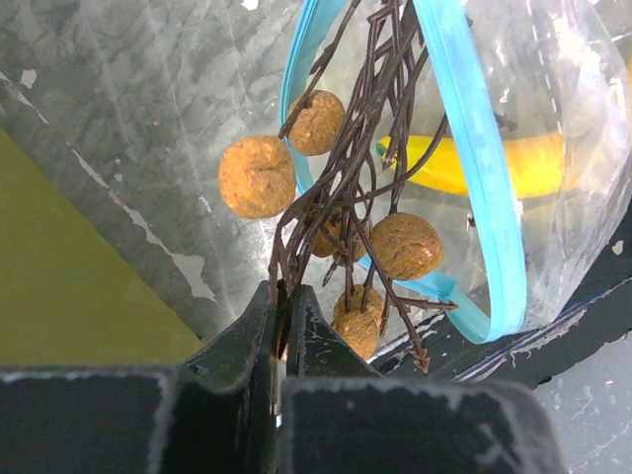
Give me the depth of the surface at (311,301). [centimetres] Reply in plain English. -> From where the picture was taken, the surface at (311,301) is about 12.0 cm away.
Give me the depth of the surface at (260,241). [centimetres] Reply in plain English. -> From where the picture was taken, the surface at (260,241) is about 25.6 cm away.
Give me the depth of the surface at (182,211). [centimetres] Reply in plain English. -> From where the picture was taken, the surface at (182,211) is about 24.1 cm away.
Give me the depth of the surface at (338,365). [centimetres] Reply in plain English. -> From where the picture was taken, the surface at (338,365) is about 7.7 cm away.
